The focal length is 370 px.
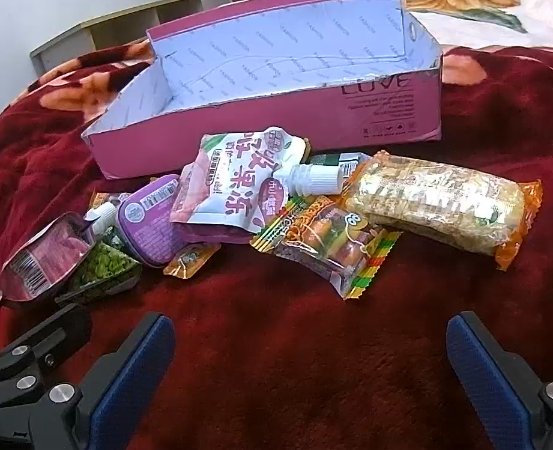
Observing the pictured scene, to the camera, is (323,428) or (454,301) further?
(454,301)

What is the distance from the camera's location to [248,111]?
0.759 ft

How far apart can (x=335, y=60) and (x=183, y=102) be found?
174mm

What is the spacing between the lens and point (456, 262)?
0.157 metres

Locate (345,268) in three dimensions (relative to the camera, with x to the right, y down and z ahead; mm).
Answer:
(31, 19, 162)

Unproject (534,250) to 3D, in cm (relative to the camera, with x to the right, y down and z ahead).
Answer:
(11.6, 1.2, 13.8)

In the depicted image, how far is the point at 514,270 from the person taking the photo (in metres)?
0.138

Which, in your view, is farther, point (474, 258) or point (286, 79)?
point (286, 79)

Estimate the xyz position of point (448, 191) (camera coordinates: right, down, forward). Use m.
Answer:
(0.081, -0.016, 0.162)

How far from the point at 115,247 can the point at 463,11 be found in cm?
73.0

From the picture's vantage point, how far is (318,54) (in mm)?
355

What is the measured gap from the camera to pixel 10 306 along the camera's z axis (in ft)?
0.505

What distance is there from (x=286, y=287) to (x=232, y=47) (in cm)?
29.4

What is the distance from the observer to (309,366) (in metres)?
0.138

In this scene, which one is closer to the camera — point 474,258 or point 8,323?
point 474,258

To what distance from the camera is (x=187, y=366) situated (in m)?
0.151

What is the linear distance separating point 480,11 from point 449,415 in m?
0.740

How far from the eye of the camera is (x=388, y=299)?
0.154 metres

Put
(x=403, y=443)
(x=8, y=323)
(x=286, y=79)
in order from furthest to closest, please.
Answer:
(x=286, y=79)
(x=8, y=323)
(x=403, y=443)

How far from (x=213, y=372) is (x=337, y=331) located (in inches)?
2.16

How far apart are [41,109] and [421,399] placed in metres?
0.549

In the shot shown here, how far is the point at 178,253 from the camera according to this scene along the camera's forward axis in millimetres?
214

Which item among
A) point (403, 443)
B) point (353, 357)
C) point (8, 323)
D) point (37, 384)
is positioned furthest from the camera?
point (8, 323)
